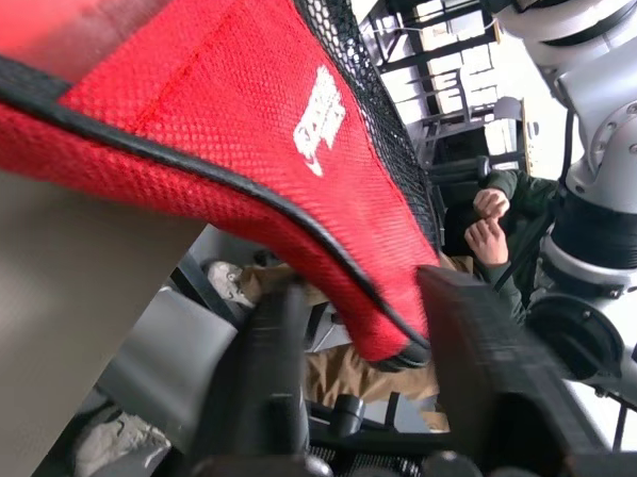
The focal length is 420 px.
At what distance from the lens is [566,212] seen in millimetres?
238

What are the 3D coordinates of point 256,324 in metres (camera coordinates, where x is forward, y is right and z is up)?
(0.076, -0.011, -0.016)

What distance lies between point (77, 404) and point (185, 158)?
0.06m

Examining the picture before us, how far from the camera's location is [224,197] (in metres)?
0.07

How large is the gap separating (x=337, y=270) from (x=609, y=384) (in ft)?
0.80

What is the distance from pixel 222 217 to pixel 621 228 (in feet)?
0.75

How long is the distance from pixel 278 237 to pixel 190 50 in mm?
41

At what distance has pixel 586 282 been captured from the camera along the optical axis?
23.9 cm

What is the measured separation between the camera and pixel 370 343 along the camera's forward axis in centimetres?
9.9

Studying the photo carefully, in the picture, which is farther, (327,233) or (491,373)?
(327,233)

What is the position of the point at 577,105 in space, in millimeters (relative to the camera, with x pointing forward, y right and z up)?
(201, 127, 65)

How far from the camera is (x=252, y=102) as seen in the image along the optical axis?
0.321 feet

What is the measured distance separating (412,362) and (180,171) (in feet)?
0.24

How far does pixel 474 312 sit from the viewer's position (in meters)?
0.07

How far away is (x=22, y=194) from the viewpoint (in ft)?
0.26

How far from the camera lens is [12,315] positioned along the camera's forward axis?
0.08 m

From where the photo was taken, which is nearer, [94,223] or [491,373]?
[491,373]

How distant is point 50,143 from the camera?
2.29 inches

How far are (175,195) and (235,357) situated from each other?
2.9 cm

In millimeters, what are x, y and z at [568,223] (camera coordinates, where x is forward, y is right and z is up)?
(238, 144, 9)

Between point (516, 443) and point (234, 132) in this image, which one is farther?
point (234, 132)
